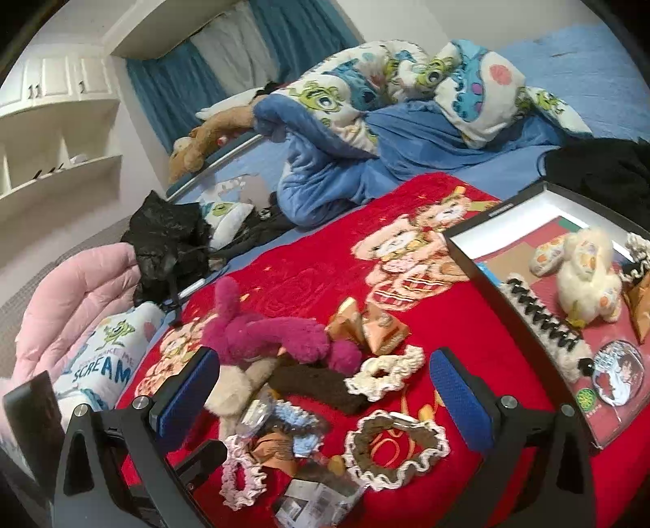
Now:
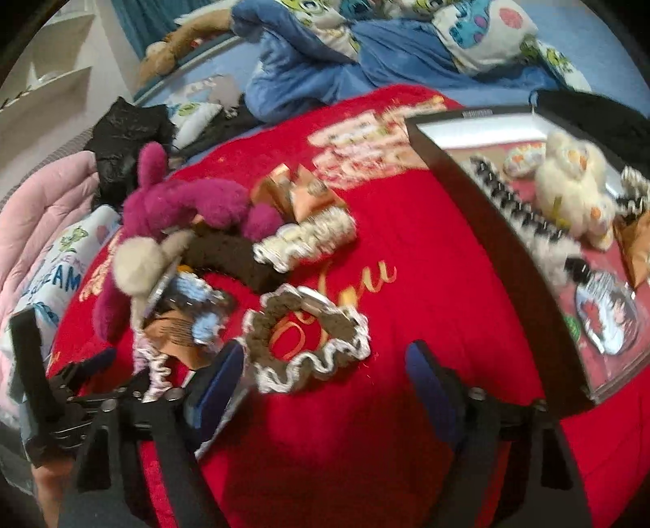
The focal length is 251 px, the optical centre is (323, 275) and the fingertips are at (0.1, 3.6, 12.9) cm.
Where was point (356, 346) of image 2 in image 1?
[440, 449]
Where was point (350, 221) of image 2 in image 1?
[422, 355]
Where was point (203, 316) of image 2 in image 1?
[305, 437]
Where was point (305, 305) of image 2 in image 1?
[396, 424]
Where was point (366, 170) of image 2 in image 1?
[417, 289]
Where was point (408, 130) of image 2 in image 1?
[445, 239]
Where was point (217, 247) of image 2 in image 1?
[309, 381]
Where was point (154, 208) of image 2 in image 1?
[238, 340]
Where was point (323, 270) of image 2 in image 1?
[403, 393]
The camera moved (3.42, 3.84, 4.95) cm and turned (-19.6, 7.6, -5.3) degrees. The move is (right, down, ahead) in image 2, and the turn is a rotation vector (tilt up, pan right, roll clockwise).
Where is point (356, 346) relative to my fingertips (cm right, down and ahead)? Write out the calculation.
In image 1: (440, 449)
Lens distortion: too large to triangulate
Depth: about 11.5 cm
Right of the camera = (x - centre x) * depth / focal length = (356 - 323) * 11.5 / 251 = 1.5 cm
Down from the camera = (y - centre y) * depth / focal length = (346 - 275) * 11.5 / 251 = 3.3 cm
Offset = (right, down, depth) - fingertips = (1.5, 3.3, 11.5) - (0.1, 3.6, 12.9) = (1.4, -0.3, -1.4) cm
Is that point where the fingertips would close? yes
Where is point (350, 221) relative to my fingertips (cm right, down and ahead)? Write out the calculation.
In image 1: (422, 355)
Lens distortion: too large to triangulate
Depth: about 16.2 cm
Right of the camera = (x - centre x) * depth / focal length = (350 - 323) * 16.2 / 251 = 1.7 cm
Down from the camera = (y - centre y) * depth / focal length = (221 - 275) * 16.2 / 251 = -3.5 cm
Offset = (right, down, depth) - fingertips = (1.7, -3.5, 16.2) - (0.1, 3.6, 12.9) = (1.6, -7.1, 3.3) cm
Is that point where the fingertips would close? no
